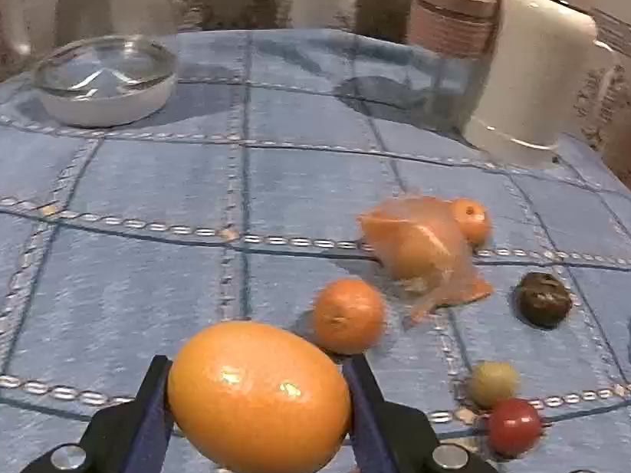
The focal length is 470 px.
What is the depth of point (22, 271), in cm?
26.2
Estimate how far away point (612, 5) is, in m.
0.501
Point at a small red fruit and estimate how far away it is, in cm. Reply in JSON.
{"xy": [513, 419], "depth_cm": 19.8}
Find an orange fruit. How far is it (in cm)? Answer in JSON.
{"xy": [257, 399], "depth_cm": 9.6}
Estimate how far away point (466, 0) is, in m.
0.373
